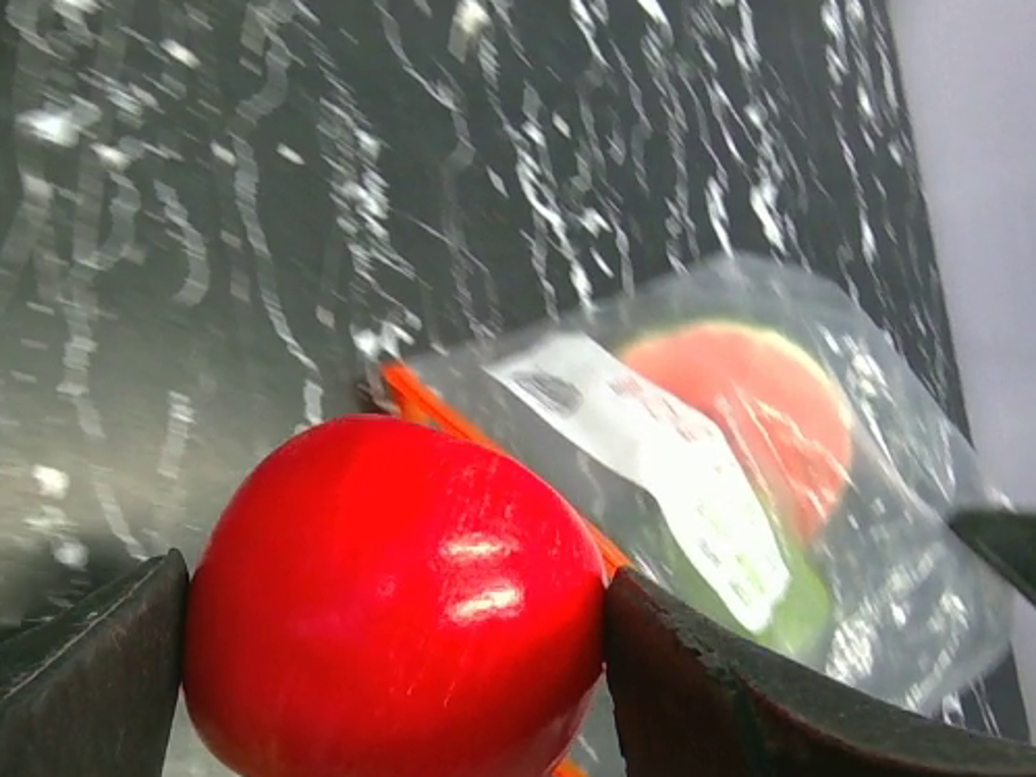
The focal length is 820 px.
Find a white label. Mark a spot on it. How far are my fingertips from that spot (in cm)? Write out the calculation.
Where the fingertips would meet: at (394, 580), depth ≈ 14.9 cm
White label: at (615, 414), depth ≈ 29.8 cm
Forward = object depth - fingertip depth = 29.8 - 14.9 = 14.9 cm
Right of the fingertips ≈ 7.9 cm
Down from the fingertips ≈ -4.2 cm
Distance = √(forward² + right² + down²) = √(14.9² + 7.9² + (-4.2)²) = 17.4 cm
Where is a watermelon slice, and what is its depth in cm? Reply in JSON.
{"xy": [781, 410], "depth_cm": 35.1}
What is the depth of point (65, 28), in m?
0.253
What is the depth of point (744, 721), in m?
0.084
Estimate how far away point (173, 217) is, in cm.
26.7
